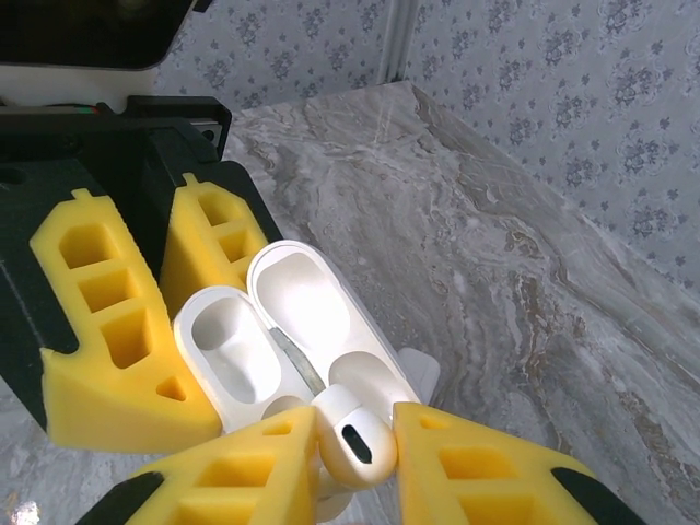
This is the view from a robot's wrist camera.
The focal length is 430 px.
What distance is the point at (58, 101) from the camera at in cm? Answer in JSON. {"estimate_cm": 11.3}
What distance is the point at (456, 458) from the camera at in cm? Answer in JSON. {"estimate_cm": 7.1}
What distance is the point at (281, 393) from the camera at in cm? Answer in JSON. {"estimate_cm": 9.8}
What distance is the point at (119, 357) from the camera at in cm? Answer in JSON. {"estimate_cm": 9.3}
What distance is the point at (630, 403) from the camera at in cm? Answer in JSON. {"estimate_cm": 41.3}
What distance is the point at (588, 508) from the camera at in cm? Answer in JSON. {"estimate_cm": 5.4}
